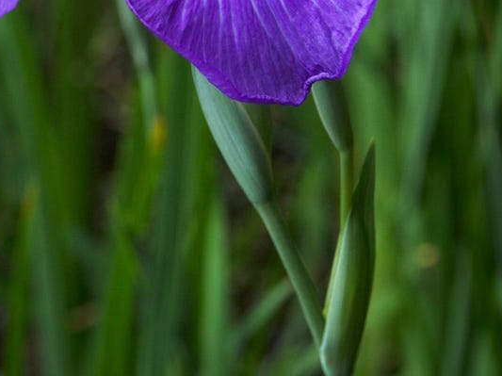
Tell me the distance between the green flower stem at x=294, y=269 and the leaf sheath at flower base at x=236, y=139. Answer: 4.2 cm
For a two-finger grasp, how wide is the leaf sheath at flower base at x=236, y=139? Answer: 1.2 cm
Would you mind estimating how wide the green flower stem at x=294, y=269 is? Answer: 0.6 cm
